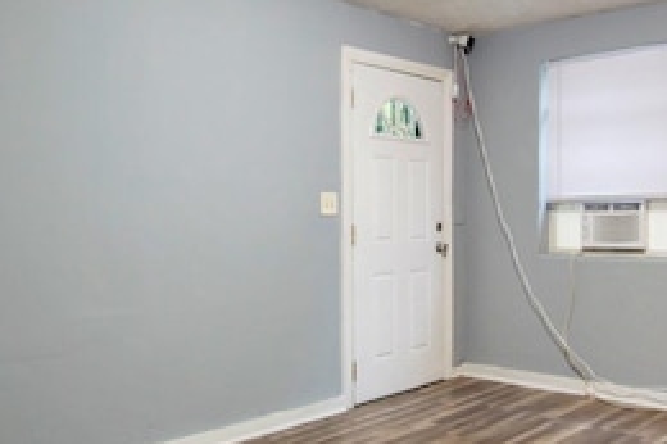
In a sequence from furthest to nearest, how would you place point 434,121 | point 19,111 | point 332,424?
point 434,121 > point 332,424 > point 19,111

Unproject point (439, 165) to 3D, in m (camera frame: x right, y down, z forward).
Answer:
(0.80, -0.42, 5.09)

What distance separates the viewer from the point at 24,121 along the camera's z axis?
3143 mm

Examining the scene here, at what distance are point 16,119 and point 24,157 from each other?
0.17 m

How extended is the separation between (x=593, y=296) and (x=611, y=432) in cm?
105

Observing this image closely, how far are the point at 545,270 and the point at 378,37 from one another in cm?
199

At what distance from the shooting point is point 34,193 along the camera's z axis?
3.17 metres

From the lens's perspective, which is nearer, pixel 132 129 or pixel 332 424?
pixel 132 129

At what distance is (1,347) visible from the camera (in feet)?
10.1

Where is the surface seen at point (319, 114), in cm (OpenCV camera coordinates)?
(-7, -66, 428)

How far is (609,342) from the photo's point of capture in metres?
4.49

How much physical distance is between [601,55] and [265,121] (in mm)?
2349

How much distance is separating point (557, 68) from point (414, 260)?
1708 mm

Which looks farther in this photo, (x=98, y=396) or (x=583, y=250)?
(x=583, y=250)

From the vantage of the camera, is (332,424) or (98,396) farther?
(332,424)

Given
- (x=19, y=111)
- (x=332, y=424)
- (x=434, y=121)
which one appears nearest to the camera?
(x=19, y=111)

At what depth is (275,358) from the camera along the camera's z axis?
407 centimetres

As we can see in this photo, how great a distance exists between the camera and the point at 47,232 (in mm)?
3205

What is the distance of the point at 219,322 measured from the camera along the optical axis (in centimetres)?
381

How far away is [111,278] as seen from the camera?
3.40 m

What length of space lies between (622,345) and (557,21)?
226 cm

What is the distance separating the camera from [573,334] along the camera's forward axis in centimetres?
468

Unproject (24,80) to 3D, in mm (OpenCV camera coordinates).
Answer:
(-1324, -613, 3141)
